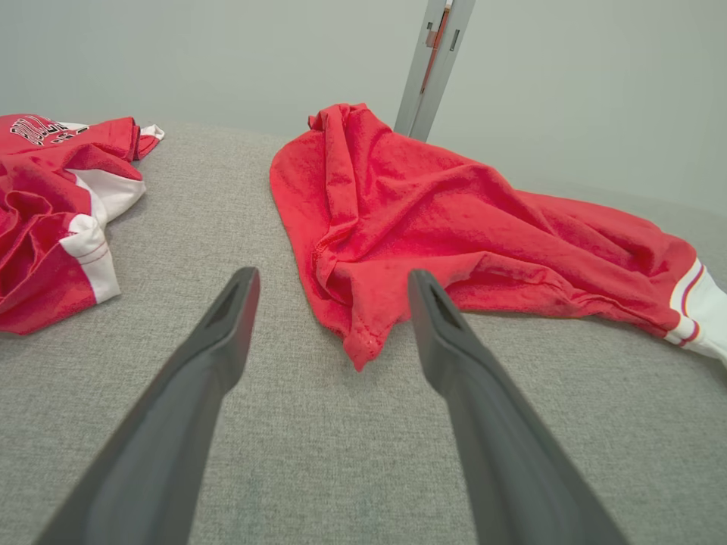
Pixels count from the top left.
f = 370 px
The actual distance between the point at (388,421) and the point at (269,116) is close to 68.8 cm.
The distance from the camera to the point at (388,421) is 19.2 cm.
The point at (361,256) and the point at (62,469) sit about 20.1 cm from each other.
